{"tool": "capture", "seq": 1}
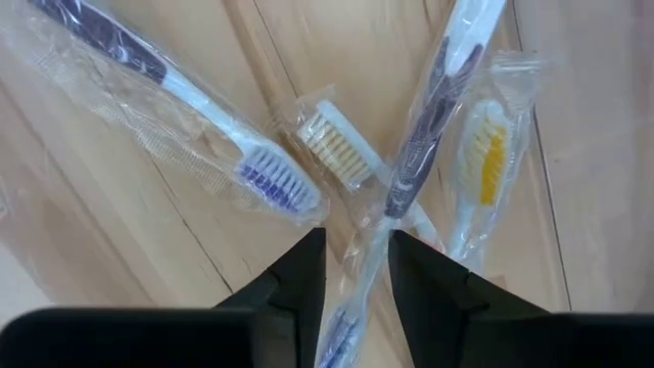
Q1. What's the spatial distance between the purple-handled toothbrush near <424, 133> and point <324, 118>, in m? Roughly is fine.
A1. 0.03

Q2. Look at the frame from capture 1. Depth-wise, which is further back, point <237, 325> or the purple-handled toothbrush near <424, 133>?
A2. purple-handled toothbrush near <424, 133>

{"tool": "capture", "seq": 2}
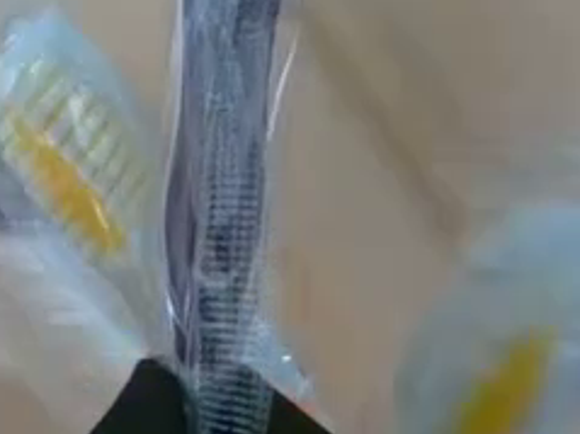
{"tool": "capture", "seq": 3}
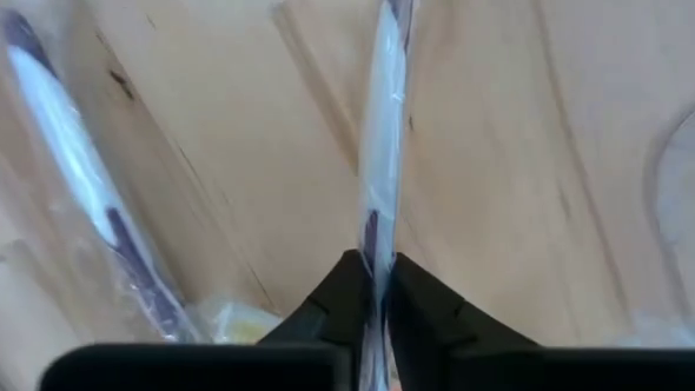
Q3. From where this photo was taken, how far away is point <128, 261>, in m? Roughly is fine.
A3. 0.13

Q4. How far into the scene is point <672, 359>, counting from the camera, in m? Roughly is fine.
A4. 0.03

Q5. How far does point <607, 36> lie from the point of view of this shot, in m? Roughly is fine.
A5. 0.12

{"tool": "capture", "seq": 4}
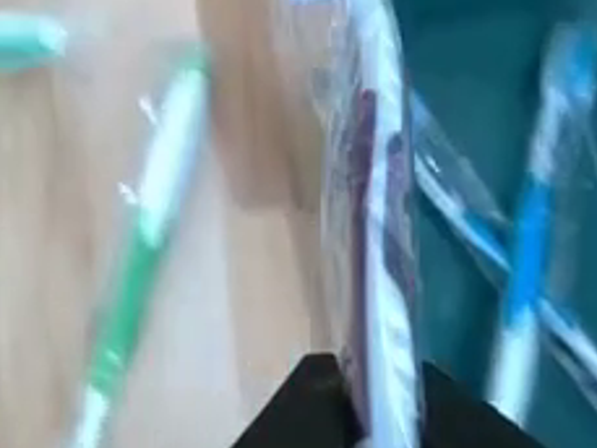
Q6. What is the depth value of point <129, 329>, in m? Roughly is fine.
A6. 0.27

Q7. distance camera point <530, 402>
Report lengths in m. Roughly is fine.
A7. 0.30

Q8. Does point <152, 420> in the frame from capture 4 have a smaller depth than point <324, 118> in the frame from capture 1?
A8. No.

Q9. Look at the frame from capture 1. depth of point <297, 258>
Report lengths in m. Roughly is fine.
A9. 0.08

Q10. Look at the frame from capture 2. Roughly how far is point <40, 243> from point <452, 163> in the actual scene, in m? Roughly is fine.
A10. 0.07

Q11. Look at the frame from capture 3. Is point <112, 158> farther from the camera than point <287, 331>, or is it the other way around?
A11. point <112, 158>

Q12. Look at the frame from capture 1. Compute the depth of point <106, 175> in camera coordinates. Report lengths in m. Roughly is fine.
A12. 0.12

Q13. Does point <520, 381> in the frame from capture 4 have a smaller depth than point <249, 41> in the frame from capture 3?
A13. No.

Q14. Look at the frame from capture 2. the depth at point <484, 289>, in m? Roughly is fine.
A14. 0.14

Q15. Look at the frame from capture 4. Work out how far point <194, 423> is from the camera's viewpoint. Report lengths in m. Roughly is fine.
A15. 0.27

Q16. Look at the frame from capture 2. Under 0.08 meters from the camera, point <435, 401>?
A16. No.

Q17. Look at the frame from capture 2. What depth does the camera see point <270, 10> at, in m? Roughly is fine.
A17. 0.13

